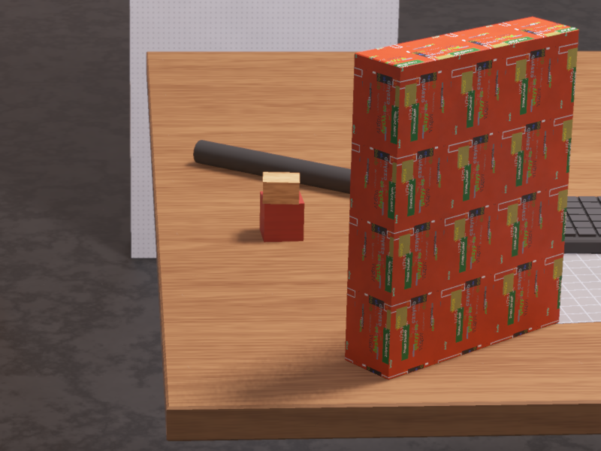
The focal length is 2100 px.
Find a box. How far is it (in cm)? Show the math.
Location: (457, 192)
Opposite edges: (456, 356), (466, 30)
Apparent size = √((466 - 456)² + (356 - 30)²) = 326 px
Actual size ≈ 26.5 cm
Distance from the camera = focal length × actual size / apparent size = 2100 × 26.5 / 326 = 170.7 cm
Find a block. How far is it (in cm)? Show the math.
Location: (281, 188)
Opposite edges: (263, 188), (299, 188)
Apparent size = 299 - 263 = 36 px
Actual size ≈ 3.4 cm
Distance from the camera = focal length × actual size / apparent size = 2100 × 3.4 / 36 = 198.3 cm
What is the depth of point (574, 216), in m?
2.005
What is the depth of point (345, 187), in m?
2.096
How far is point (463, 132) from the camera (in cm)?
165.0
